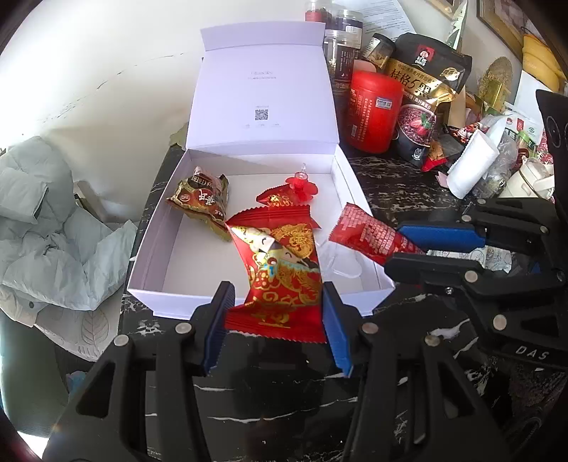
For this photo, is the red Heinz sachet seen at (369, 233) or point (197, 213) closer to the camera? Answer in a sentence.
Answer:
Between the red Heinz sachet seen at (369, 233) and point (197, 213), the lens is nearest to the red Heinz sachet seen at (369, 233).
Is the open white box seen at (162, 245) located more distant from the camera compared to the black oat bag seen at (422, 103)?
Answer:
No
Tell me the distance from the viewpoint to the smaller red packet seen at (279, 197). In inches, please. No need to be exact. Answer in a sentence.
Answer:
The smaller red packet seen at (279, 197) has a depth from the camera of 10in.
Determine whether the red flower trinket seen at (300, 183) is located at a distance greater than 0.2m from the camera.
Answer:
Yes
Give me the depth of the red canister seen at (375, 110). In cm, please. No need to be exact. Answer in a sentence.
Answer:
The red canister seen at (375, 110) sits 32cm from the camera.
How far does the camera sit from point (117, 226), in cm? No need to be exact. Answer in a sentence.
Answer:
The camera sees point (117, 226) at a depth of 64cm.
